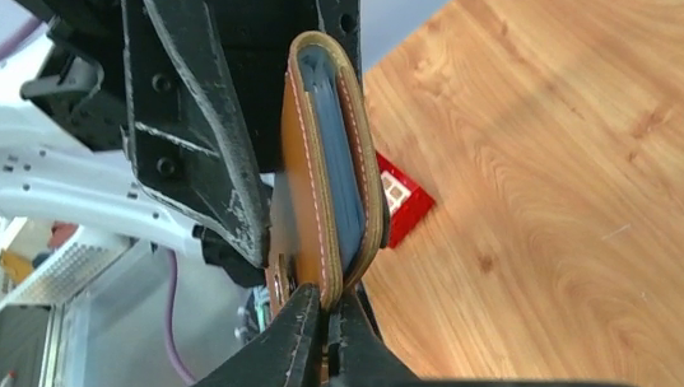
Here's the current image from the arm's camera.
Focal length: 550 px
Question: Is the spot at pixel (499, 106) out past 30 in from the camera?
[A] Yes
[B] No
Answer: B

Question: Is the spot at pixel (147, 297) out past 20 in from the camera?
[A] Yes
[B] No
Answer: A

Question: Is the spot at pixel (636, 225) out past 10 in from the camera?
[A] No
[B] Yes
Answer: B

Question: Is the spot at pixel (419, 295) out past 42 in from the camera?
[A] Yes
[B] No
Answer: B

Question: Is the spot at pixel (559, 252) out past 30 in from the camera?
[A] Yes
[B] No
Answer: B

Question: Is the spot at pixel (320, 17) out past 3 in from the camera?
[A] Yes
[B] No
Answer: A

